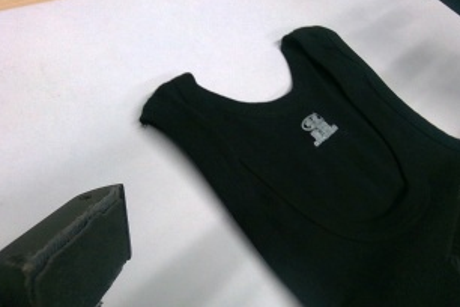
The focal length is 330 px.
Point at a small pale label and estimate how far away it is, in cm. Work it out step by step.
Pixel: (317, 130)
Endpoints: (308, 114), (328, 139)
Apparent span = sqrt((328 - 308)^2 + (139 - 114)^2) = 32 px
Real span ≈ 2.5 cm
Distance = focal length * real span / apparent span = 330 * 2.5 / 32 = 25.8 cm
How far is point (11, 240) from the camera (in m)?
0.153
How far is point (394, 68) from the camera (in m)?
0.348
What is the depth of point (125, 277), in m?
0.160
